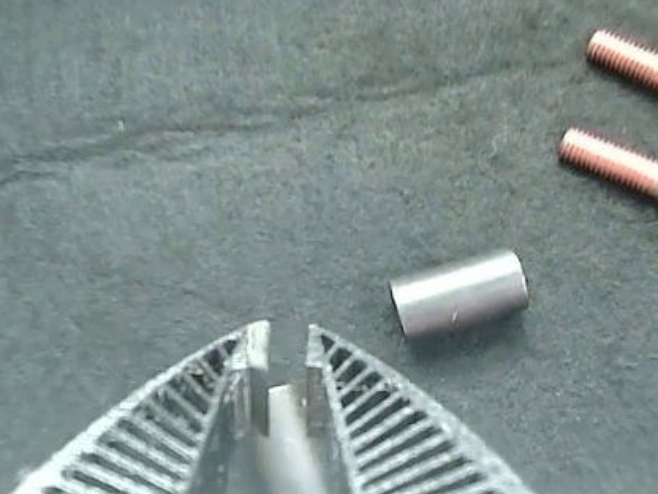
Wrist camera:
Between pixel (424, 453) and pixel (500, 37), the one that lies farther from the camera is pixel (500, 37).
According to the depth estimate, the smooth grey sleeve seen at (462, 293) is 18.5 cm from the camera.
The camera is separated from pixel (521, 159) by 19.8 cm.
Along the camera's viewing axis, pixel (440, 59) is 20.5 cm out.
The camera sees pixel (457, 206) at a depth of 19.8 cm.
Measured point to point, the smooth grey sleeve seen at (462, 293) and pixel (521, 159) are 4.3 cm apart.
